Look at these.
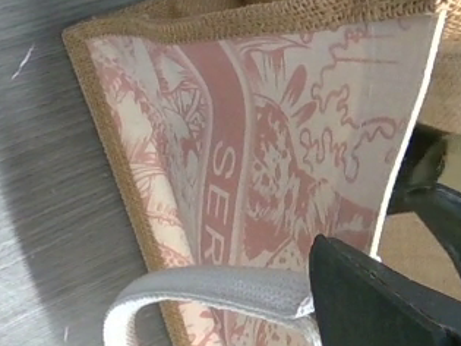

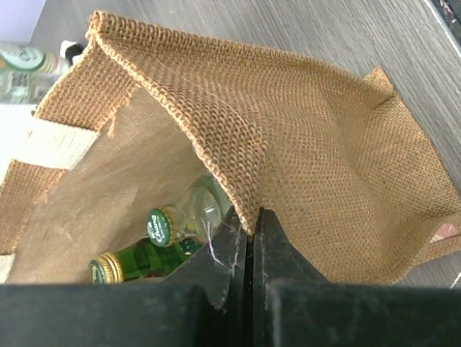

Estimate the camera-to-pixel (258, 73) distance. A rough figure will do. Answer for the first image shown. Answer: 0.21 metres
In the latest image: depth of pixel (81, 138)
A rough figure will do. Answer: 0.20 metres
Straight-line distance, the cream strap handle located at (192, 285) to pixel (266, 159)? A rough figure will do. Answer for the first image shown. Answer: 0.06 metres
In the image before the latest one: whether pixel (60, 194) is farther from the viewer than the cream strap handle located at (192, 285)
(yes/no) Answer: yes
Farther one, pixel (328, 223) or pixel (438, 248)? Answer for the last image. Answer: pixel (438, 248)
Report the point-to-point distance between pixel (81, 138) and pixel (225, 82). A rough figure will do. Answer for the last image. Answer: 0.08 metres
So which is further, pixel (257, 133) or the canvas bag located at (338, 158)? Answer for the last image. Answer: the canvas bag located at (338, 158)
